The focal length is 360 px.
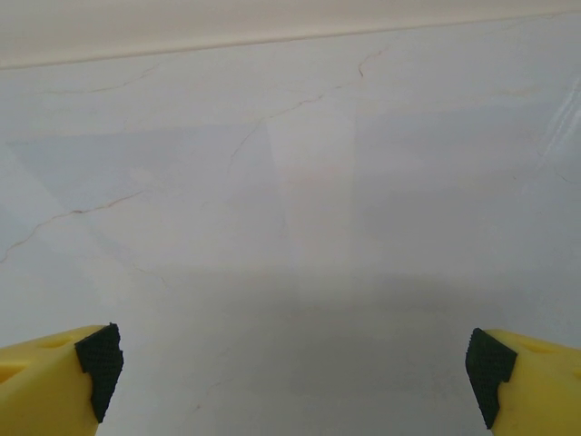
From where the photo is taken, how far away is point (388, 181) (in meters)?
0.23

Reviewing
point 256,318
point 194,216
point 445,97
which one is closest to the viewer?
point 256,318

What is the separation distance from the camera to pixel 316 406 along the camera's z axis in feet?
0.49

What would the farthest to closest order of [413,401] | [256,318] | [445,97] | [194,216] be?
[445,97]
[194,216]
[256,318]
[413,401]

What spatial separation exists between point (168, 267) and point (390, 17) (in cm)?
35.6

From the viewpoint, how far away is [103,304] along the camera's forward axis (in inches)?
7.63

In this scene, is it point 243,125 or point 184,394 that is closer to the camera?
point 184,394

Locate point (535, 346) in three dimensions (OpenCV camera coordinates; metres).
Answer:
(0.055, 0.029, 0.079)

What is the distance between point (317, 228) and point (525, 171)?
13.6 cm

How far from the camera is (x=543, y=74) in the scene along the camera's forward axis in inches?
11.29

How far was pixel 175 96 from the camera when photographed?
1.075ft

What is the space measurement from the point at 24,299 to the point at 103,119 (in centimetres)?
17.8

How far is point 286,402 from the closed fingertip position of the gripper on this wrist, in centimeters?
7.4

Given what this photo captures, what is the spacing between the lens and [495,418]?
8.2 cm

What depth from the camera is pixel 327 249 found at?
200 millimetres

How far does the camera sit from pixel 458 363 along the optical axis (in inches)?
6.05

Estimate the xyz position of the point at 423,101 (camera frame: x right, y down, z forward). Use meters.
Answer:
(0.107, -0.092, 0.281)

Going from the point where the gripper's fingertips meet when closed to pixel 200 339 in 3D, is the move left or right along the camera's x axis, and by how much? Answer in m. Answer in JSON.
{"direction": "left", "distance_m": 0.045}

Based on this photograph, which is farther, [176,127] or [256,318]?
[176,127]

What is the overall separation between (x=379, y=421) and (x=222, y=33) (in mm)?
414

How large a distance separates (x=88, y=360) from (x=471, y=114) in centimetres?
28.0

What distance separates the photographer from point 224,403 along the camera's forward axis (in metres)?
0.15

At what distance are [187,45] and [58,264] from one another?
30.8 centimetres

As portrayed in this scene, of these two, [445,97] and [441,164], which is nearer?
[441,164]

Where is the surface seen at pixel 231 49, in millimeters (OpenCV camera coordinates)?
(-61, -179, 378)

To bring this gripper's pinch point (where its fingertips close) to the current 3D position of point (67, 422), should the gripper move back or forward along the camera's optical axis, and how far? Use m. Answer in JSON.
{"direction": "back", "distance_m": 0.020}

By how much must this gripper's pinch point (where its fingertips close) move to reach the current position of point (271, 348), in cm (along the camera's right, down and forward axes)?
(-0.9, 2.8, 7.4)
